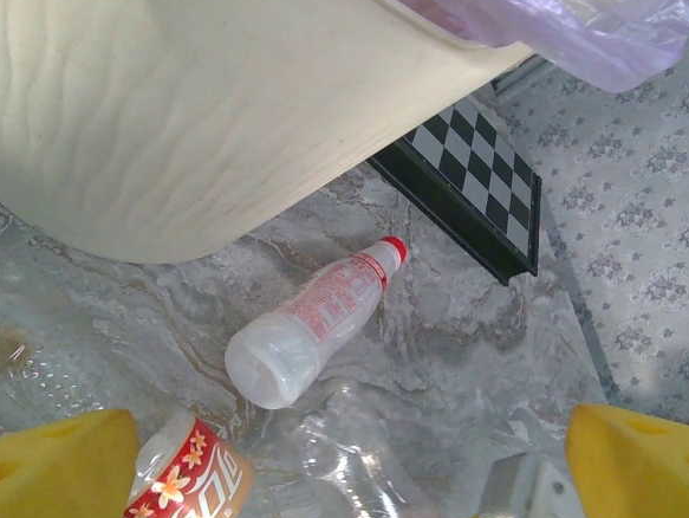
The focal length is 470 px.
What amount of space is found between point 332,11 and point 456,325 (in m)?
0.41

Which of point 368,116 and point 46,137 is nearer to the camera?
point 368,116

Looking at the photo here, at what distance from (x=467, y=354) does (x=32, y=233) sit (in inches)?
15.43

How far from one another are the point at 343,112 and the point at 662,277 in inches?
26.81

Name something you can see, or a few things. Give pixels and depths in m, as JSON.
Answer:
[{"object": "pale bottle", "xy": [313, 323], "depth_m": 0.296}, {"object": "checkerboard", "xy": [479, 169], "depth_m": 0.545}]

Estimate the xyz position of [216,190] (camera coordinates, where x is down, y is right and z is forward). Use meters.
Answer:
(-0.031, -0.058, 0.212)

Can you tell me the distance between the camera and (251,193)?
0.716 feet

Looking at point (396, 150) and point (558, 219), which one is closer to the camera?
point (396, 150)

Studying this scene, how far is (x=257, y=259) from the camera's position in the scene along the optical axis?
35.8cm

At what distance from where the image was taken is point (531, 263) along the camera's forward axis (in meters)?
0.55

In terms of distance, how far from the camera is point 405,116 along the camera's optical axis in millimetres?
169

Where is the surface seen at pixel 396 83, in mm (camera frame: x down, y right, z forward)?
(-54, 16, 144)

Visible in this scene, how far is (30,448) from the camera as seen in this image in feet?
0.24

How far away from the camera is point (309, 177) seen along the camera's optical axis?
0.706ft

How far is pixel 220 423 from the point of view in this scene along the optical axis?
29.6 centimetres

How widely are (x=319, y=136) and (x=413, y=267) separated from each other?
314 millimetres

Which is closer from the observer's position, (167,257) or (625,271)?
(167,257)

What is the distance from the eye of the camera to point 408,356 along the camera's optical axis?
1.394 ft
